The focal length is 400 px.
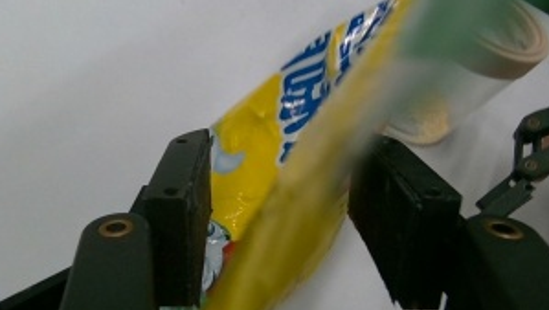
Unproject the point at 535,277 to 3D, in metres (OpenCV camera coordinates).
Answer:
(0.039, 0.018, 0.063)

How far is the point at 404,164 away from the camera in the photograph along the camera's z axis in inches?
3.49

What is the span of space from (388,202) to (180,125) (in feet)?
0.57

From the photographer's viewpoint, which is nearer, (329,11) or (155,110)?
(155,110)

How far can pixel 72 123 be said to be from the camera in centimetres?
21.4

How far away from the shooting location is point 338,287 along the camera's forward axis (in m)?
0.22

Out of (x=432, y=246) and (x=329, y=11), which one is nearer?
(x=432, y=246)

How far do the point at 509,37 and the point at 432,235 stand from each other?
22.0 cm

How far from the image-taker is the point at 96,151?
21.1 centimetres

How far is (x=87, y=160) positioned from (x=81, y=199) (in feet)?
0.07

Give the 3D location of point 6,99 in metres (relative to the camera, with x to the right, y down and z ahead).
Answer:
(-0.147, -0.030, 0.207)

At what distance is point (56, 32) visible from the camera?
24.2 cm

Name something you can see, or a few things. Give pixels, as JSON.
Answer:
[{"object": "yellow pouch", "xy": [285, 186]}]

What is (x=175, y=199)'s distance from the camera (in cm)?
7.4

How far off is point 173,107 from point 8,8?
0.12 metres

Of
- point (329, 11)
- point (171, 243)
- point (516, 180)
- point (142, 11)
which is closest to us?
point (171, 243)

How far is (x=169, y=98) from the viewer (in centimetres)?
24.7

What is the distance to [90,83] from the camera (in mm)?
232
